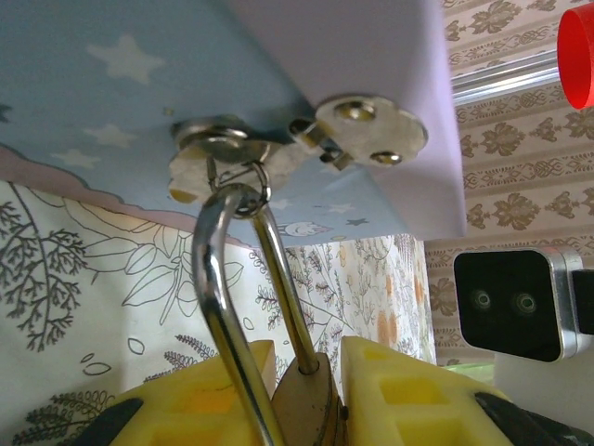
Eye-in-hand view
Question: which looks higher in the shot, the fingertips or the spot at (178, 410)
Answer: the fingertips

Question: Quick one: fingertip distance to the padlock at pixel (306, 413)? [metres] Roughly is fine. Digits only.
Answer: 0.03

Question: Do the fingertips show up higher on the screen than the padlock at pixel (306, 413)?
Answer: yes

